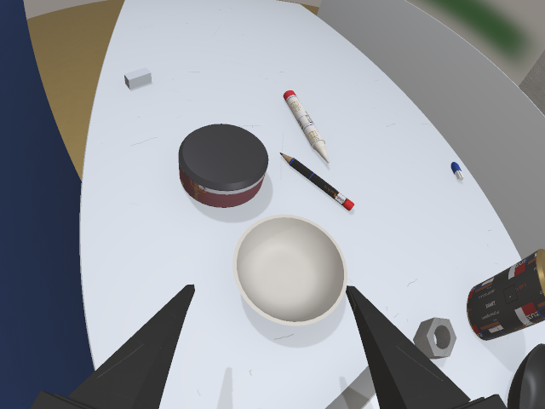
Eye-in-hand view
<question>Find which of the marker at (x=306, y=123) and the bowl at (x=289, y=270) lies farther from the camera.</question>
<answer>marker</answer>
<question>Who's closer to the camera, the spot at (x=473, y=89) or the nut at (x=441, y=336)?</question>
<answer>nut at (x=441, y=336)</answer>
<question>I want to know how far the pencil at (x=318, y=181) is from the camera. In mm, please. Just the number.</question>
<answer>285</answer>
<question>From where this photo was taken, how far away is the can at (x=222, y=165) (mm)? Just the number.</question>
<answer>232</answer>
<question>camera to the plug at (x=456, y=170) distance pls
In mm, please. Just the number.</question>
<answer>379</answer>
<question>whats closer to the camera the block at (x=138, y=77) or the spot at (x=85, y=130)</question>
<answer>block at (x=138, y=77)</answer>
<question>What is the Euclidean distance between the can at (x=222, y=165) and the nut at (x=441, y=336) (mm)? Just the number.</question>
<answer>271</answer>
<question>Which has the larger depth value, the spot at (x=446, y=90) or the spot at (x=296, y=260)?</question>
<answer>spot at (x=446, y=90)</answer>
